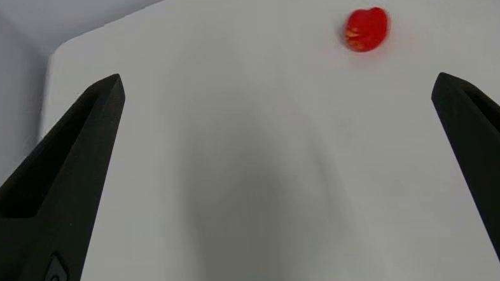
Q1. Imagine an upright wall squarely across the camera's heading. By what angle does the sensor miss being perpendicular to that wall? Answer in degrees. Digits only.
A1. 35

